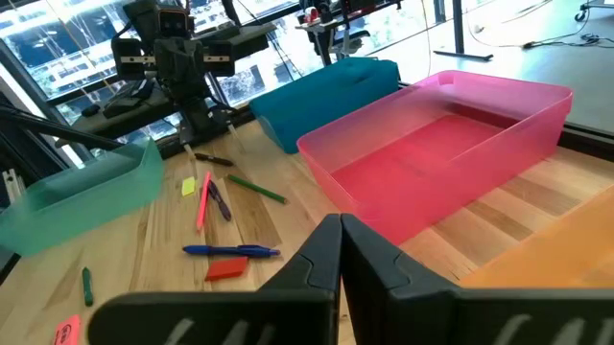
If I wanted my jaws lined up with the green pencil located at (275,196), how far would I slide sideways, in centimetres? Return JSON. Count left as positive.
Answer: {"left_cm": 6.3}
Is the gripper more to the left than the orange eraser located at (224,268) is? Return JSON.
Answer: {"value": false}
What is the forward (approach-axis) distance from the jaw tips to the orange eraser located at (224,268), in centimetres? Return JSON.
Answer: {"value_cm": 18.8}
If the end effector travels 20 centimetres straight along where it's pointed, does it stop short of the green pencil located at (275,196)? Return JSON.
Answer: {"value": true}
